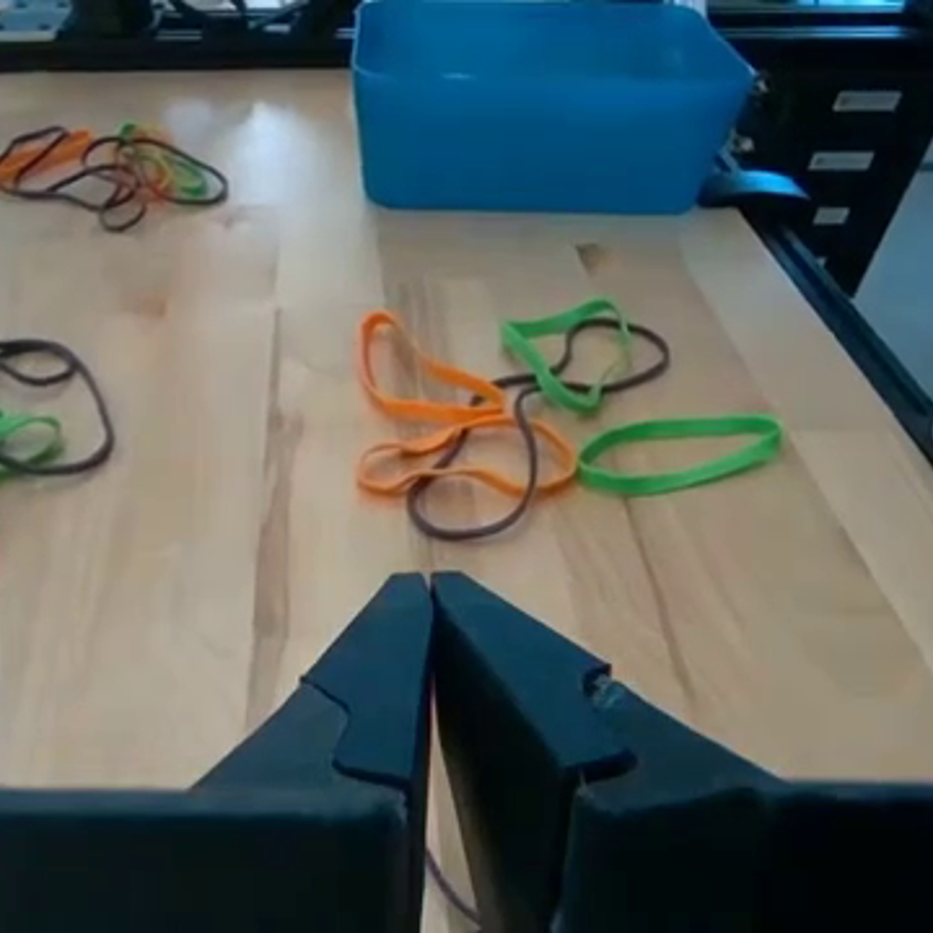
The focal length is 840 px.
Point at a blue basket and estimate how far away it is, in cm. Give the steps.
Location: (553, 107)
Opposite edges: (355, 102), (738, 111)
Apparent size = sqrt((738 - 355)^2 + (111 - 102)^2) = 383 px
Actual size: about 17.5 cm
Distance = focal length * actual size / apparent size = 840 * 17.5 / 383 = 38.4 cm
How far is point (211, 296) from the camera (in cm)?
36.9
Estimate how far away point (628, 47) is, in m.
0.476
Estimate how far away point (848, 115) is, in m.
0.587
